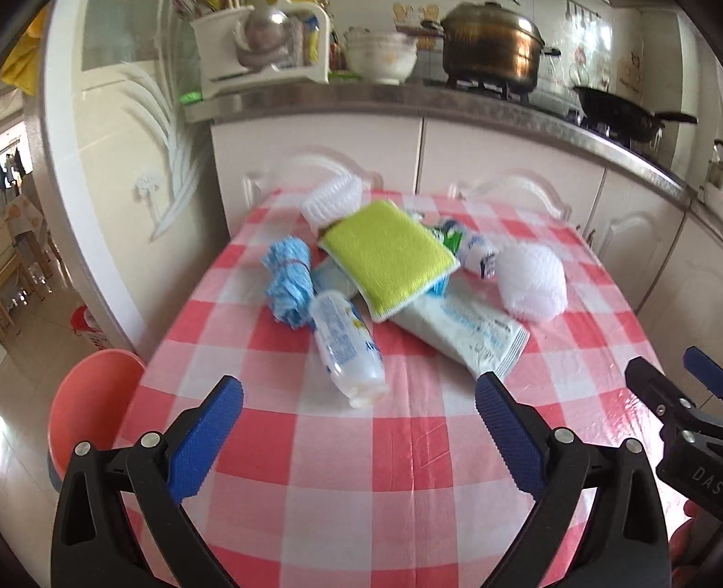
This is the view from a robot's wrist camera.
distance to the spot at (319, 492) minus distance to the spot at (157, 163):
-10 in.
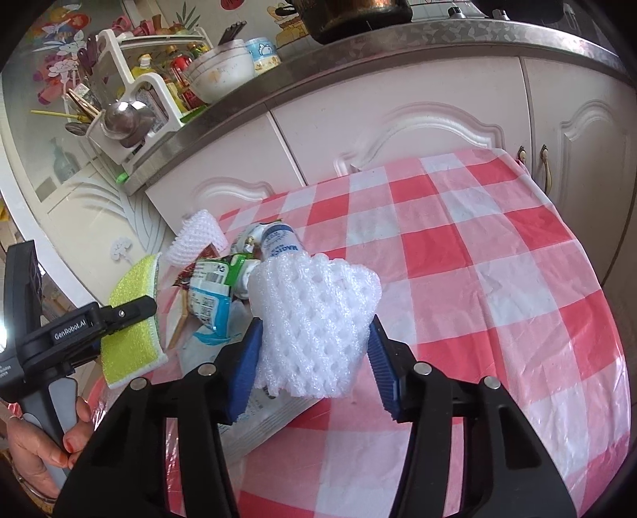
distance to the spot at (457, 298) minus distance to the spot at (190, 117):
-8 in.
